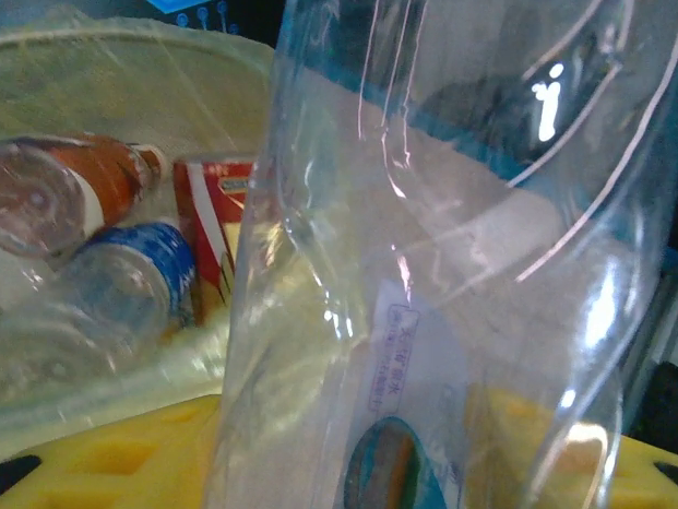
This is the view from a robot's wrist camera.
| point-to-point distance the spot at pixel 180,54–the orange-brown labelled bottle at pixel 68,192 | 13.7 cm |
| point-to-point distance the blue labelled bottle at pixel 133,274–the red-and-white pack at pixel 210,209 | 5.9 cm |
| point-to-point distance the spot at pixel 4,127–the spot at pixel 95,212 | 13.5 cm |
